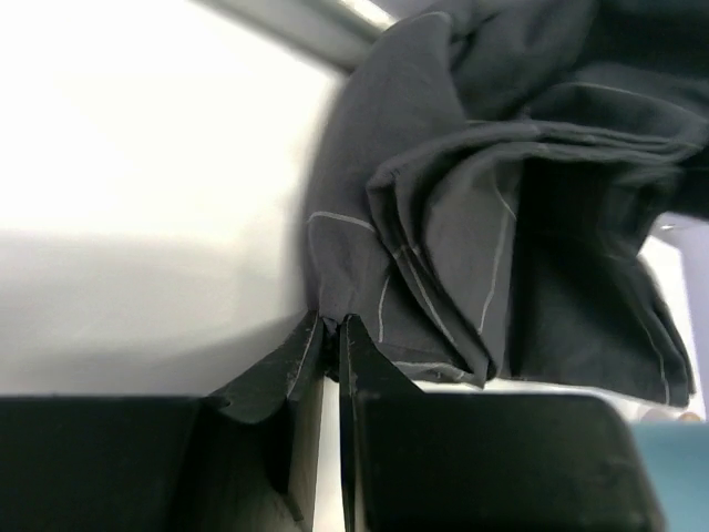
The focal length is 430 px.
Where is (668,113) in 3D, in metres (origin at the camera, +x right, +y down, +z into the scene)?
(0.121, -0.061, 0.162)

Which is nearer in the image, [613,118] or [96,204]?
[96,204]

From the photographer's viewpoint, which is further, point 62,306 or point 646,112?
point 646,112

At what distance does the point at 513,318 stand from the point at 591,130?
0.078 metres

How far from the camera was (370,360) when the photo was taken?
0.323 ft

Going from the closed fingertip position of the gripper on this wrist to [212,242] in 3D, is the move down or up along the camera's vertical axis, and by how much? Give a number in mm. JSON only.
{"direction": "up", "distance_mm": 26}

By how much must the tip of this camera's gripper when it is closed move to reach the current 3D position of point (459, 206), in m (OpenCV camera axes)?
(0.044, -0.040, 0.002)

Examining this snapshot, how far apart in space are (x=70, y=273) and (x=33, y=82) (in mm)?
48

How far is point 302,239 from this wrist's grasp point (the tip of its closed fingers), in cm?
3.1

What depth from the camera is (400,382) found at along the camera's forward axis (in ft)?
0.280

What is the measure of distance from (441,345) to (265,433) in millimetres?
103

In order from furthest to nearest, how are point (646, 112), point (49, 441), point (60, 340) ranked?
point (646, 112), point (60, 340), point (49, 441)

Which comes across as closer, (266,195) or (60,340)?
(60,340)

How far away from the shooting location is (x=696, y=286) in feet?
1.933

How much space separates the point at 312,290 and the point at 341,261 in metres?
0.019

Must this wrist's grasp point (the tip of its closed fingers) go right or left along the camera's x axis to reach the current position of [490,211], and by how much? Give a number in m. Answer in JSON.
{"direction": "right", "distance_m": 0.059}

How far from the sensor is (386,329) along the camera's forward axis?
0.143 m

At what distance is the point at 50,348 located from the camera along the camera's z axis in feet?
0.327

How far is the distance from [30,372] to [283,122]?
107 mm

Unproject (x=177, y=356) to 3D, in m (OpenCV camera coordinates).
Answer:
(-0.047, 0.023, 0.118)

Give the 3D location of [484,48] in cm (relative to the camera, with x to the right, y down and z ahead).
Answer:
(5.3, -8.9, 16.9)

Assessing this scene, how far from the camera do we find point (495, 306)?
16.6 cm

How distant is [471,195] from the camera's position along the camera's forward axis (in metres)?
0.156

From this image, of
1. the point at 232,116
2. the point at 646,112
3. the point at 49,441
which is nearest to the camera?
the point at 49,441

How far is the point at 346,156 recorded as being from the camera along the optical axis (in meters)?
0.146

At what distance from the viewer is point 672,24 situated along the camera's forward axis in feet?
0.563

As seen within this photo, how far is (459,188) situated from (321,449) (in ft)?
0.324
